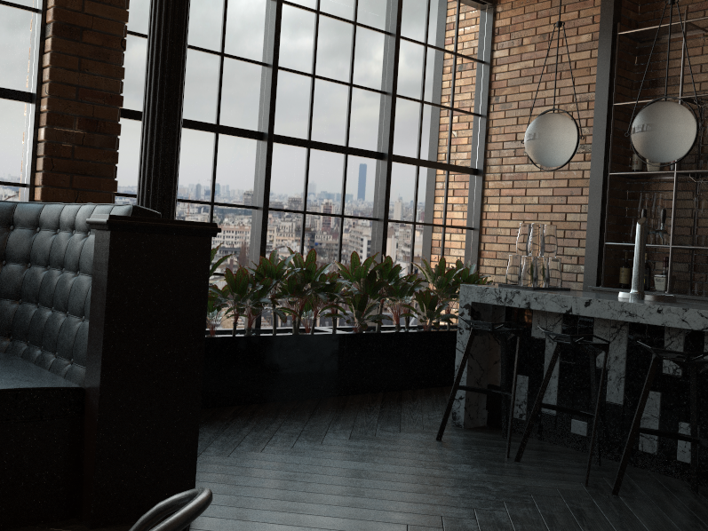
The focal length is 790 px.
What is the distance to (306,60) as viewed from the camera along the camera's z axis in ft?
20.0

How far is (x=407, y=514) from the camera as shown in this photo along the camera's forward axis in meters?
3.32

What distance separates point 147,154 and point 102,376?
1405mm

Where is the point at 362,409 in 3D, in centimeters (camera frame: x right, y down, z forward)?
(6, 97, 535)

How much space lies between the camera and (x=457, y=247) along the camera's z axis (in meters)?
7.35

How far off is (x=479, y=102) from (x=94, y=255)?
17.1ft

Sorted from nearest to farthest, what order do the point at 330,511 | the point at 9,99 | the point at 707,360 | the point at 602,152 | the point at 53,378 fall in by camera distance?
the point at 53,378, the point at 330,511, the point at 707,360, the point at 9,99, the point at 602,152

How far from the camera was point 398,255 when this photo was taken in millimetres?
6860

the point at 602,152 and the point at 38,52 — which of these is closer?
the point at 38,52

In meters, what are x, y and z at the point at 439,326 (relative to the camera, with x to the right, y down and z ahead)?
(0.67, 0.48, 6.23)

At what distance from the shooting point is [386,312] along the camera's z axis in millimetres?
6810

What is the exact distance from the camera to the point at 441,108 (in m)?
7.11

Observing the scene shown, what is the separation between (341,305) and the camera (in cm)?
647

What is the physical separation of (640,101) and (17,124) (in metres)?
4.63

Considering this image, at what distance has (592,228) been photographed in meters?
6.54

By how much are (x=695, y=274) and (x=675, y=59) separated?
1762mm

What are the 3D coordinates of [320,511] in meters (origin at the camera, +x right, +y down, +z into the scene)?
(-0.14, 1.01, 3.28)

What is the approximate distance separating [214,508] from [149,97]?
6.59 feet

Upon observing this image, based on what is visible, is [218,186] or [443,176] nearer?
[218,186]

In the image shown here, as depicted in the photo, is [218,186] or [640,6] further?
[640,6]

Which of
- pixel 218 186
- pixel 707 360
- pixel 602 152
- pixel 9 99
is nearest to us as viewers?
pixel 707 360

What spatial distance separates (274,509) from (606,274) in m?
4.25

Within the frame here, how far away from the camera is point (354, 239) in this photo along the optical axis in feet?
21.4
